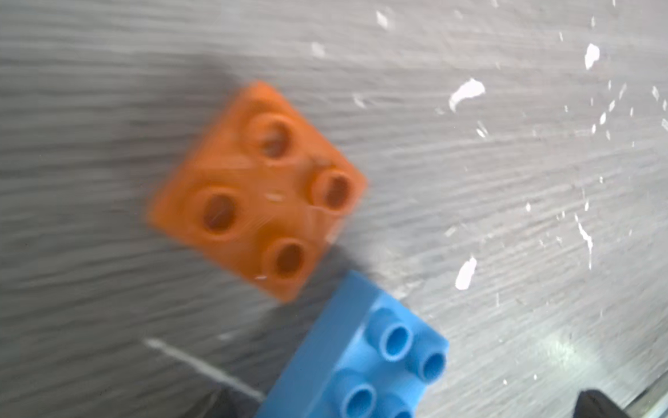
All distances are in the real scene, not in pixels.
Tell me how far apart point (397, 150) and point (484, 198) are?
0.138 feet

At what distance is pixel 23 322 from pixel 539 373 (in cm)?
17.9

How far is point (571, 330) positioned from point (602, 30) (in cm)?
13.0

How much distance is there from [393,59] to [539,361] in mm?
141

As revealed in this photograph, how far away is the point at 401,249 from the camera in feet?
0.391

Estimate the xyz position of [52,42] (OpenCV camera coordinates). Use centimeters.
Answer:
(-5.0, -2.8, 7.8)

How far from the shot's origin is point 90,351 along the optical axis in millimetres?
88

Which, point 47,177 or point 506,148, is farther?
point 506,148

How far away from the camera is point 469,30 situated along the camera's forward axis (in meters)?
0.117

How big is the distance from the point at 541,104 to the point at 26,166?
151 millimetres

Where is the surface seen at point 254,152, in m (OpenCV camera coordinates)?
(-0.014, -0.010, 0.073)

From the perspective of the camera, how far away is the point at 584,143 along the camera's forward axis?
15.3cm

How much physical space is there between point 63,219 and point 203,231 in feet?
0.101

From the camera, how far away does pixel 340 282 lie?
0.366 feet

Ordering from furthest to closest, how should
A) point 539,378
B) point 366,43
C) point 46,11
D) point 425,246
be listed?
point 539,378 → point 425,246 → point 366,43 → point 46,11

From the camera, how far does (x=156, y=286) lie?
91 millimetres

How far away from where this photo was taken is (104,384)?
3.56 inches

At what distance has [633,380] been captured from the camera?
0.696ft

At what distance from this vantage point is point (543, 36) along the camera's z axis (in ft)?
0.434

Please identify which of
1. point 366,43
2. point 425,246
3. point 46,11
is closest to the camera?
point 46,11

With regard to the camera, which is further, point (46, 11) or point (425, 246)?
point (425, 246)

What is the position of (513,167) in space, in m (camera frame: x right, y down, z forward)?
(0.069, -0.015, 0.136)

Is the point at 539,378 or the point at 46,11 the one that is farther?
the point at 539,378
